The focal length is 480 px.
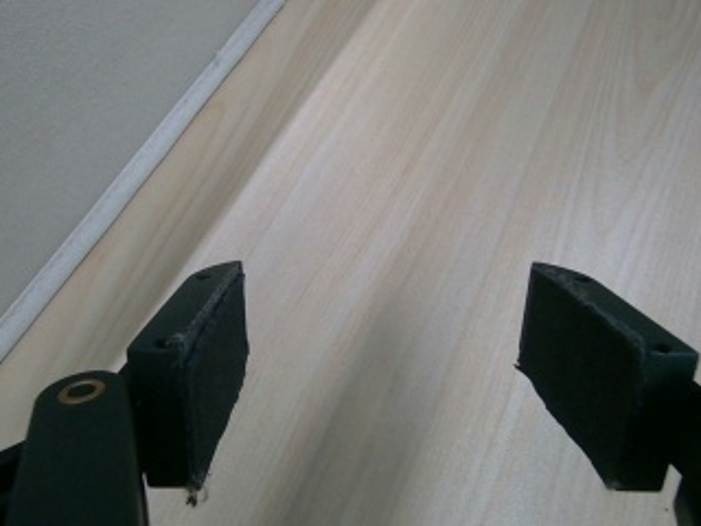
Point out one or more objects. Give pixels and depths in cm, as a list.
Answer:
- worktop (491, 141): 20.6 cm

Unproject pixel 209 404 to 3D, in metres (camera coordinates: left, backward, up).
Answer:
(0.023, -0.076, -0.023)

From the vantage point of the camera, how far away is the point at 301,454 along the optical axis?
0.511 feet

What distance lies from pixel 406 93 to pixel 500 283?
95 mm

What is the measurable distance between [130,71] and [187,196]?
0.049 meters

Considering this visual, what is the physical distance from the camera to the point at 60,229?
164 mm

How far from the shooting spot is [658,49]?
231 millimetres

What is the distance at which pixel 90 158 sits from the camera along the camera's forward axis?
0.532 ft

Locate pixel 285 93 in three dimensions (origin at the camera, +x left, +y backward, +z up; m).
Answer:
(0.029, -0.210, 0.075)

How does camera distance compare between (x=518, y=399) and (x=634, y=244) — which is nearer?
(x=518, y=399)

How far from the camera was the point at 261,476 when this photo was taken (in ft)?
0.501

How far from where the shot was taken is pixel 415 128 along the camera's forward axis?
0.677 feet

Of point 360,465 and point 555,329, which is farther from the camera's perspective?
point 360,465

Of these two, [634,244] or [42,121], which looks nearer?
[42,121]

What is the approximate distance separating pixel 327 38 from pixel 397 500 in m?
0.197

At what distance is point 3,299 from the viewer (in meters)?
0.154

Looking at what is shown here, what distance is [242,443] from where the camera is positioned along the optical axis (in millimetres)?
156

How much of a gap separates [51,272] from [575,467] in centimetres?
19.2
